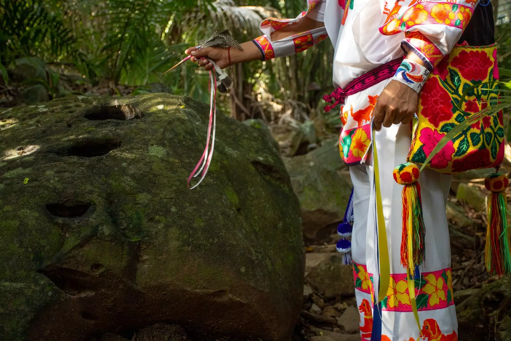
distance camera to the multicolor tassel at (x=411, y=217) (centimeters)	175
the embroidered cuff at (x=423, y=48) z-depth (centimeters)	171
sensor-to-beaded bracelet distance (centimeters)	172
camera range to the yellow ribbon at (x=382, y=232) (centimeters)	176
